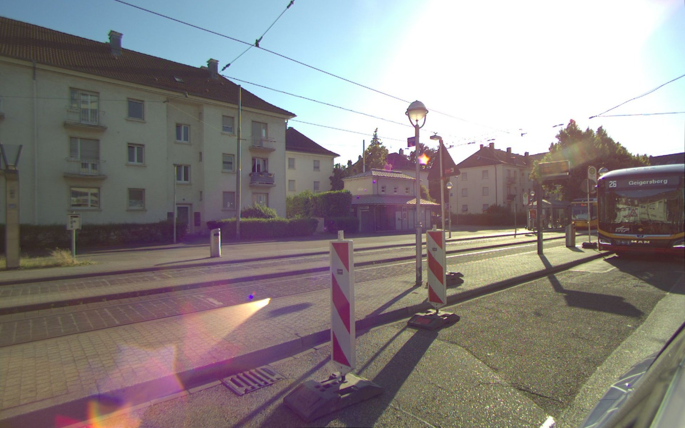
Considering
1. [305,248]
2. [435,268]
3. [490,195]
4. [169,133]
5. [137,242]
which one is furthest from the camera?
[490,195]

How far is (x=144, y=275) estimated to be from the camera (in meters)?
9.96

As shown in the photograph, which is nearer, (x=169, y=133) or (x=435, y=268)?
(x=435, y=268)

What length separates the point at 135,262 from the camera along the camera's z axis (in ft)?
39.1

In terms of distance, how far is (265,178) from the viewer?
29.1 meters

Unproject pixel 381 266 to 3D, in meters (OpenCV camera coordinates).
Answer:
(1.33, 1.65, 10.69)

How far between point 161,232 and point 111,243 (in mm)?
4276

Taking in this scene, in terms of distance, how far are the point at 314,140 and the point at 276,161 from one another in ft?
73.9

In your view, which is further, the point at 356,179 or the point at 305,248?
the point at 356,179

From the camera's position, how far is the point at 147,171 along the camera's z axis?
78.7 ft

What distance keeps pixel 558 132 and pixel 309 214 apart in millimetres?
41302

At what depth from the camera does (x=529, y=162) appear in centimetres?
7040

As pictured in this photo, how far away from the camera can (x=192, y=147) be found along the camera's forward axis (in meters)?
26.6

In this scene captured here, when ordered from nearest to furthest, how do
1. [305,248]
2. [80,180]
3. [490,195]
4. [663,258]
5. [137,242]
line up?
[663,258] → [305,248] → [137,242] → [80,180] → [490,195]

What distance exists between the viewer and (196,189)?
1051 inches

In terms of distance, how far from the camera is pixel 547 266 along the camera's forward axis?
944 centimetres

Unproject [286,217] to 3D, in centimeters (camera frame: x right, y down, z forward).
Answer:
(-454, 61, 3118)

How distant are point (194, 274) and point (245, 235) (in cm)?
1521

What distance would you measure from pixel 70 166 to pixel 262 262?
16701 millimetres

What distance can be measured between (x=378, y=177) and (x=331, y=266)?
1025 inches

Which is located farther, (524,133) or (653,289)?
(524,133)

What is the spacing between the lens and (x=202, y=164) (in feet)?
87.3

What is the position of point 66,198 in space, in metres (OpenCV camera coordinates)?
(-16.16, -0.65, 21.09)
